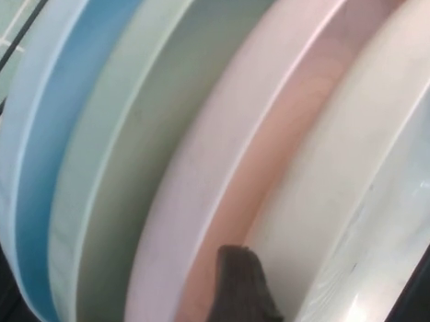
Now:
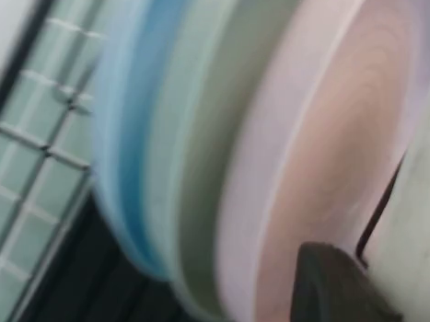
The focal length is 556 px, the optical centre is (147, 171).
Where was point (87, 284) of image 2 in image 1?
out of view
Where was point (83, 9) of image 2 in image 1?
[18, 25]
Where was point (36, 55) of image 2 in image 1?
out of view
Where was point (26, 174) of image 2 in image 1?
out of view
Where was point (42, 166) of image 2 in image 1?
out of view
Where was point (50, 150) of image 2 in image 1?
out of view
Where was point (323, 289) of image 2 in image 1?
on the gripper
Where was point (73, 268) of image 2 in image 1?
out of view
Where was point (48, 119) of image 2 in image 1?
out of view
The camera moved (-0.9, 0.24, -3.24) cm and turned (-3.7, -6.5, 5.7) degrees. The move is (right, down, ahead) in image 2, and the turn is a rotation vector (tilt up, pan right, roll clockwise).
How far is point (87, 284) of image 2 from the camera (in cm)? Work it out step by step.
Match in image 1: out of view, so can't triangulate
Depth by eye ≈ 39.8 cm
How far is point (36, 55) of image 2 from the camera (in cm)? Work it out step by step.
Match in image 1: out of view, so can't triangulate
Depth by eye ≈ 47.3 cm
